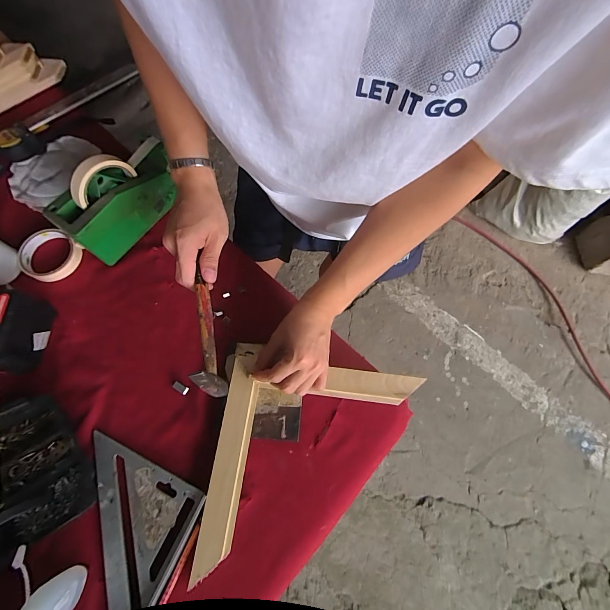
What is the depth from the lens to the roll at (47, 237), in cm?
51.5
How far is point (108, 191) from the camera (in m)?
0.455
